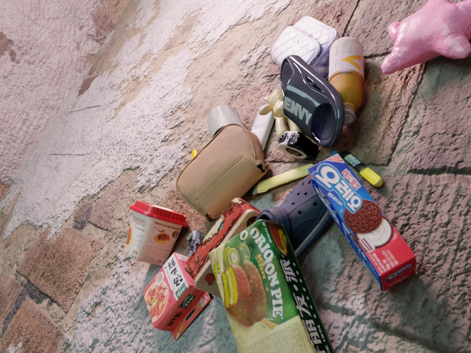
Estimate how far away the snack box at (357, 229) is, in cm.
64.3
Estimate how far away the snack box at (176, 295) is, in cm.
88.3
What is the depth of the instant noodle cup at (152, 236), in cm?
102.3
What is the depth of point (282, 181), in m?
0.873
